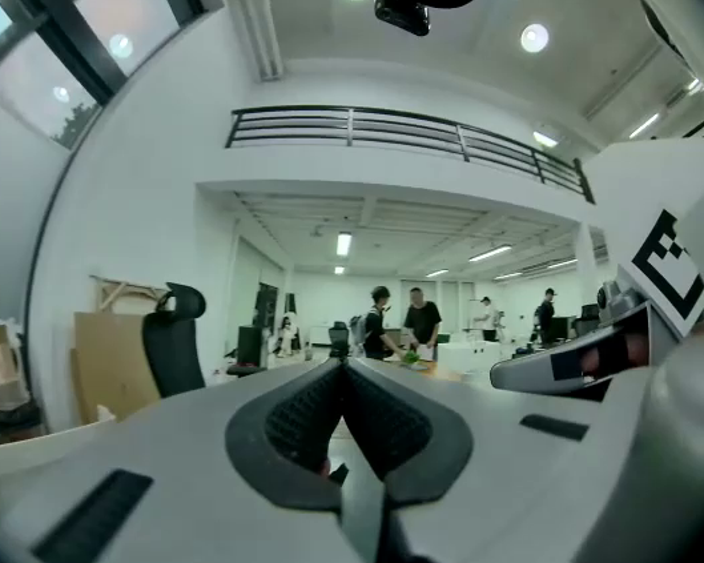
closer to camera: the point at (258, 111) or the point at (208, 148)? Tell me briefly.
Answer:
The point at (208, 148) is the nearer one.
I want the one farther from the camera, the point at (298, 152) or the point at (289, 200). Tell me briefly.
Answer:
The point at (289, 200), I'd say.
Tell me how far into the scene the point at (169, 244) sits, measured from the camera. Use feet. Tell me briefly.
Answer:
Close to 5.1 feet.
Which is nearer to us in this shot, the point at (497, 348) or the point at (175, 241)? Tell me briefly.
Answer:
The point at (175, 241) is nearer.
